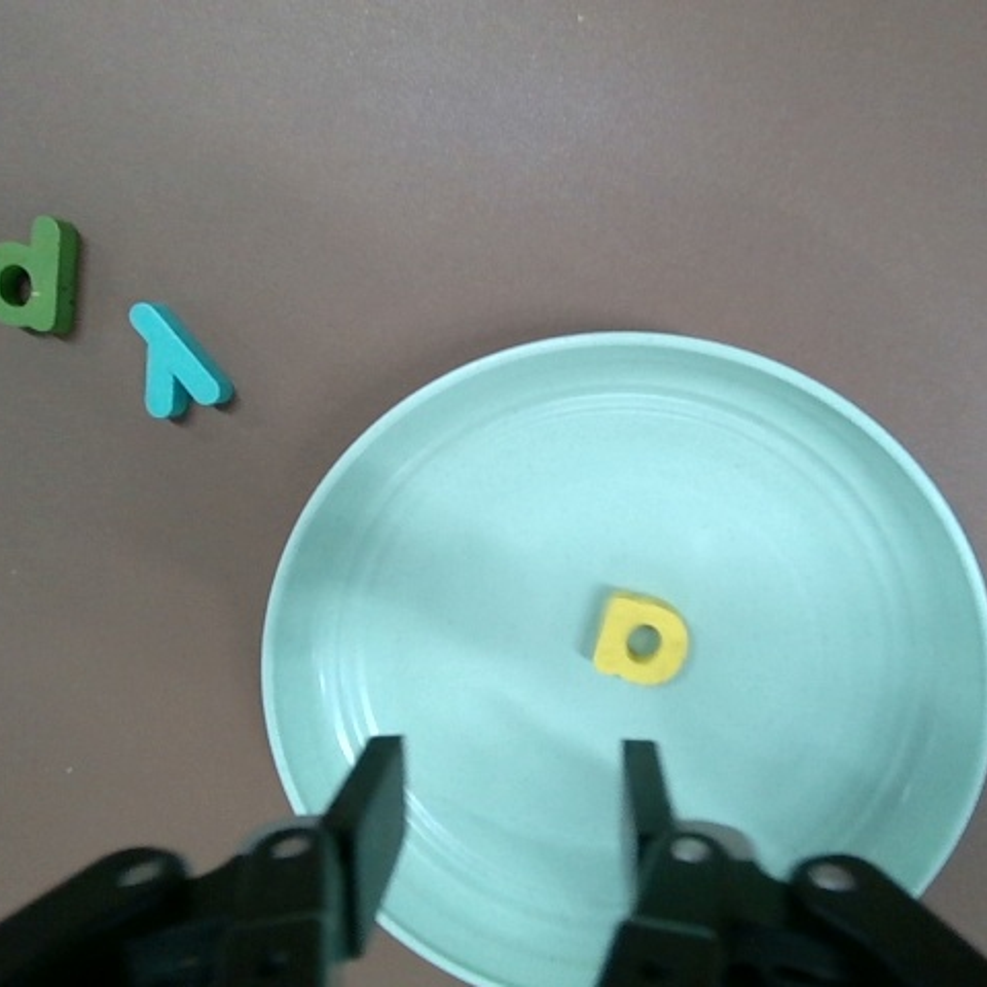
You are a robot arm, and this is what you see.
Input: In the wrist camera image, what side-to-side and up-down translation aligns the tool tip with the plate near <574, 471>?
A) 13 mm right and 59 mm down B) 13 mm right and 59 mm up
Output: B
Input: how far ahead along the gripper direction is the plate near <574, 471>
A) 31 mm B) 67 mm
Output: B
